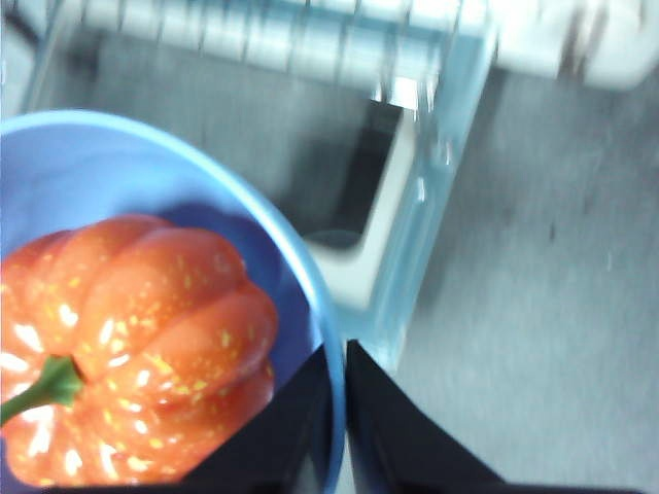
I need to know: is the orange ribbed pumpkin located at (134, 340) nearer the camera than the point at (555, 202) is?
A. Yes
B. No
A.
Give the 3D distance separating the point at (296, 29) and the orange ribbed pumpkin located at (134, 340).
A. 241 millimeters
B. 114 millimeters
A.
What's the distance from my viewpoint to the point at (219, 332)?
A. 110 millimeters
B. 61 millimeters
A.
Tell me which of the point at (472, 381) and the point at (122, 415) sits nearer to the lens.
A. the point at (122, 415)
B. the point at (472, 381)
A.
